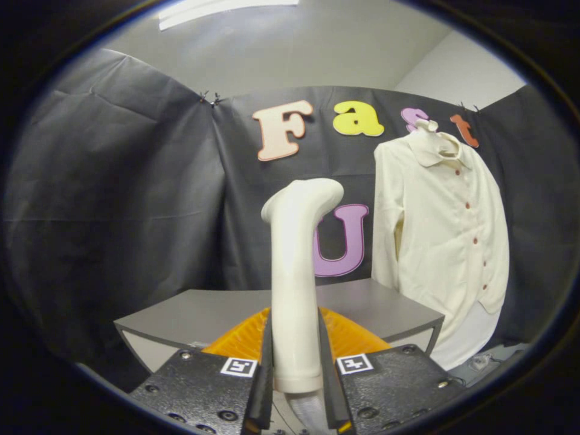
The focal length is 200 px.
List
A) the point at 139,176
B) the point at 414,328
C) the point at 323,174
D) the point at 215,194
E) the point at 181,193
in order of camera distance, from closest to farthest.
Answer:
the point at 414,328, the point at 139,176, the point at 181,193, the point at 215,194, the point at 323,174

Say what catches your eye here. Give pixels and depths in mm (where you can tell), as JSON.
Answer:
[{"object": "grey table", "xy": [197, 313], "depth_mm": 301}, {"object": "upright white plastic garment steamer", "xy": [295, 265]}, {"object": "cream buttoned shirt", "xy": [444, 242], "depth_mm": 331}]

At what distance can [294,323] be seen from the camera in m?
0.106

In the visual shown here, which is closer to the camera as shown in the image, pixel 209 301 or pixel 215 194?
pixel 209 301

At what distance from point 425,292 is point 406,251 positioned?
0.363ft

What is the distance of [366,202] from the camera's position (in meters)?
0.712

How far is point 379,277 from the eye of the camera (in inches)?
16.62

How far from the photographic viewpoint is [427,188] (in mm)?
364

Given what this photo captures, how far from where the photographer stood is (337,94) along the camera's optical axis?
2.712 feet

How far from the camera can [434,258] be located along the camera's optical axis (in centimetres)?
32.5

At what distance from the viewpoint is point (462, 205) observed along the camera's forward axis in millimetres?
347

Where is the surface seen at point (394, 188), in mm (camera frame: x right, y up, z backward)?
(221, 74, -378)

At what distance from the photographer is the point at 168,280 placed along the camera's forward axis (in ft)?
1.498

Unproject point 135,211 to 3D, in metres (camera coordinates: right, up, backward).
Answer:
(-0.428, 0.024, -0.423)

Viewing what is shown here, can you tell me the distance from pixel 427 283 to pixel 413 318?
0.502ft

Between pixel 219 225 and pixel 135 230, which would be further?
pixel 219 225

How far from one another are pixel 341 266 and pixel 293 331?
2.135 ft

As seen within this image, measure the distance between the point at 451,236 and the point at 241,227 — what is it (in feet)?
2.194
